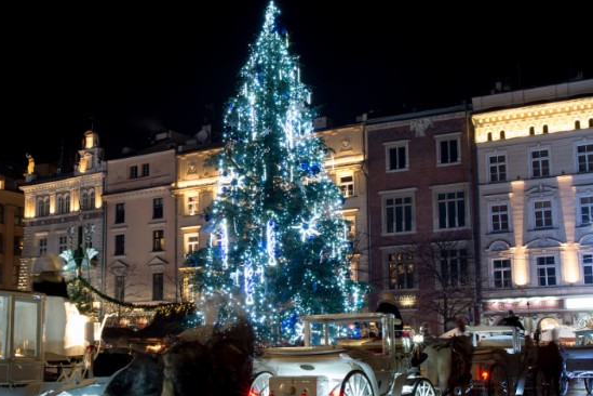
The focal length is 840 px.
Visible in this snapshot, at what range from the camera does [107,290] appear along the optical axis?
186 ft

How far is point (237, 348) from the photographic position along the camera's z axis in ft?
39.4

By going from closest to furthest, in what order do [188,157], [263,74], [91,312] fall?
[91,312], [263,74], [188,157]

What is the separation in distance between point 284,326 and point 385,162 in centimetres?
2118

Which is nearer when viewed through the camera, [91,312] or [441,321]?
[91,312]

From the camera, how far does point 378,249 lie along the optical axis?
48.5 meters

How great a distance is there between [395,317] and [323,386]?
9.29ft

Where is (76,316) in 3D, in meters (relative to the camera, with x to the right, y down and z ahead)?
(-3.13, 1.68, 11.74)

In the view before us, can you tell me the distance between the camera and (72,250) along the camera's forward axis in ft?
61.7

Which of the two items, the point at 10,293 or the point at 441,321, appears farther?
the point at 441,321

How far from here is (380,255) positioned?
48382mm

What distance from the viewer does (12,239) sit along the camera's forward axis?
67.7m

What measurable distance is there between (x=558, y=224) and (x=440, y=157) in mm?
7483

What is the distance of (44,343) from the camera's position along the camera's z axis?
10.4 m

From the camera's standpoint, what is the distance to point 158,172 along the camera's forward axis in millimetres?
56593

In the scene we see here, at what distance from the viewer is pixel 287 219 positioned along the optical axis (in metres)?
29.8

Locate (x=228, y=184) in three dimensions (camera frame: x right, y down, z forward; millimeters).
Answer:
(-2546, -500, 31298)

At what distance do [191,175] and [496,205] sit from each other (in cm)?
1972

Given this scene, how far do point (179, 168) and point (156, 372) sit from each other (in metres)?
44.4

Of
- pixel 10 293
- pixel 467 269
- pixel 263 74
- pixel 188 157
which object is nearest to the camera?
pixel 10 293

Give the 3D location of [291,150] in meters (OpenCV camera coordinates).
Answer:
(-0.21, -1.70, 30.63)

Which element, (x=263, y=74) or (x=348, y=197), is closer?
(x=263, y=74)

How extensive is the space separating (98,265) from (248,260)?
30292mm
